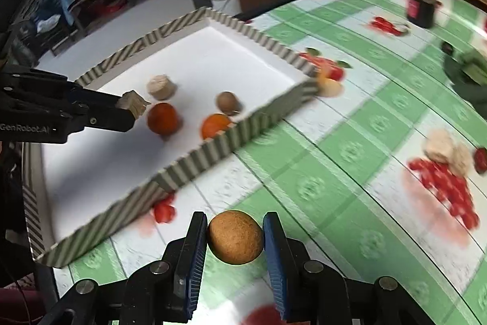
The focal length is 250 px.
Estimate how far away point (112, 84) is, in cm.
32.3
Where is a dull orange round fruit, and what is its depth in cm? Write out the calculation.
Pixel: (218, 122)
Edge pixels: (200, 132), (227, 117)
Apparent span = √((227 − 200)² + (132 − 117)²) = 31 px
True span ≈ 2.7 cm
Depth = focal length × true span ÷ apparent span = 250 × 2.7 ÷ 31 = 21.8 cm
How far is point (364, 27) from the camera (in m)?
0.311
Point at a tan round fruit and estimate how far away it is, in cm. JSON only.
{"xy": [236, 239], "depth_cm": 10.7}
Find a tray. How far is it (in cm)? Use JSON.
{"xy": [88, 186], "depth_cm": 23.6}
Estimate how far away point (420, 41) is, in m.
0.275
